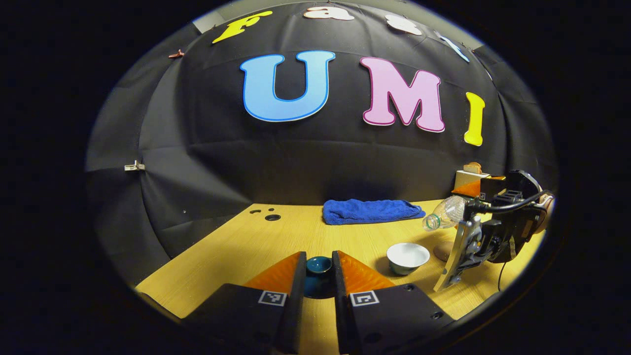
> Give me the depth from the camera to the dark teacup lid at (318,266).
approximately 4.7 inches
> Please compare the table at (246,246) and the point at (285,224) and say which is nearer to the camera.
the table at (246,246)
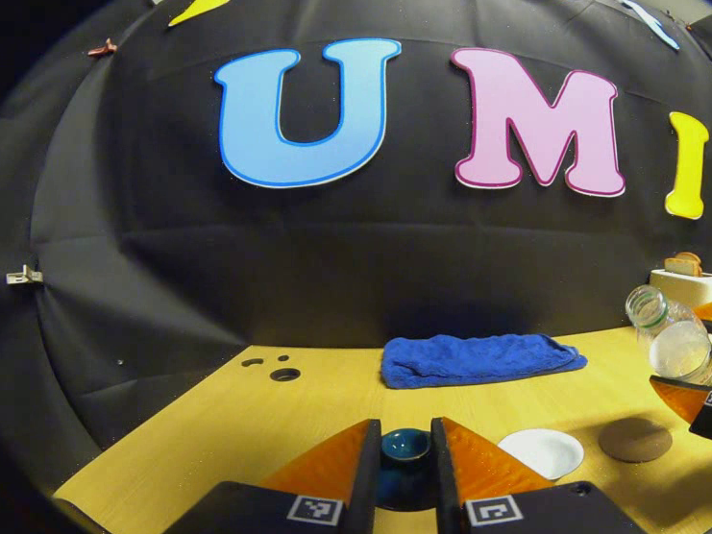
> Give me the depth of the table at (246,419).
approximately 13.6 inches
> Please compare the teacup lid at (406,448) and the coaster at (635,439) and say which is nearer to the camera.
the teacup lid
